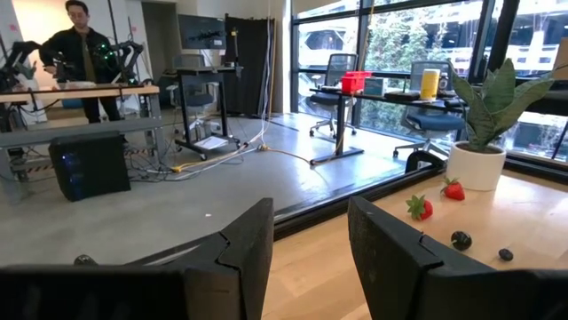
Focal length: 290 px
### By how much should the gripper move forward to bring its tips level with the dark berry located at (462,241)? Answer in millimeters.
231 mm more.

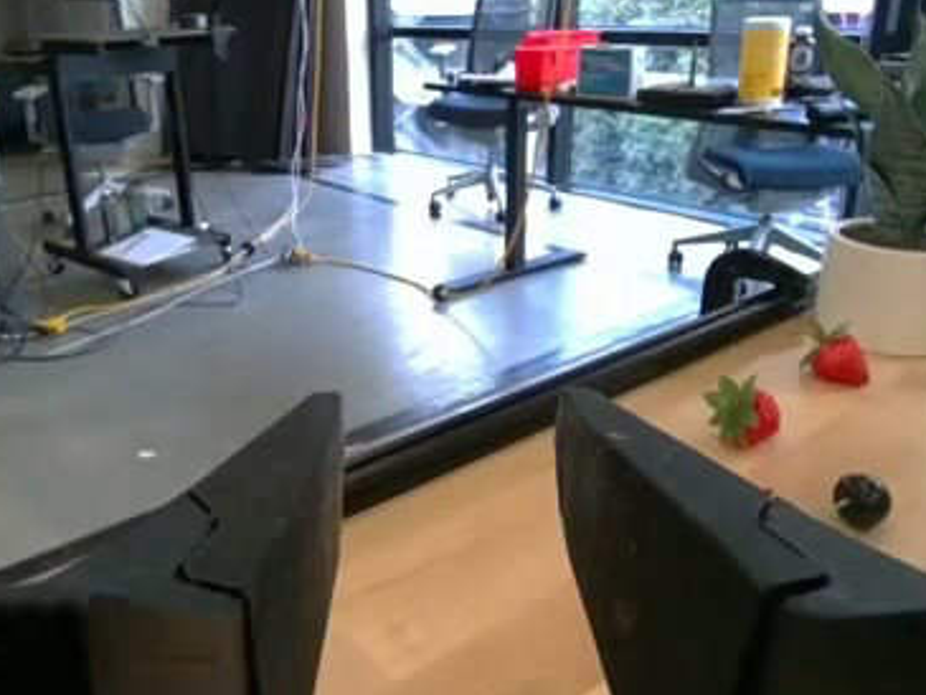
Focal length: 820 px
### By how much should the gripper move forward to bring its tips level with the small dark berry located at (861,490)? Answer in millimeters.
240 mm more.

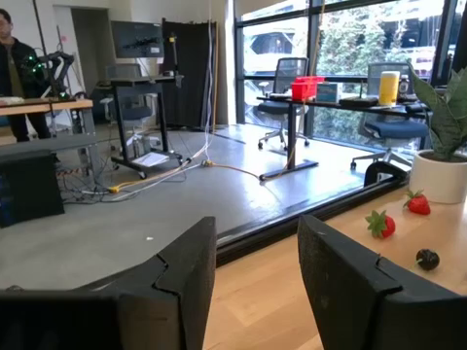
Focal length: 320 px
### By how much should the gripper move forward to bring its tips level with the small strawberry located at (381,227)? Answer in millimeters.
302 mm more.

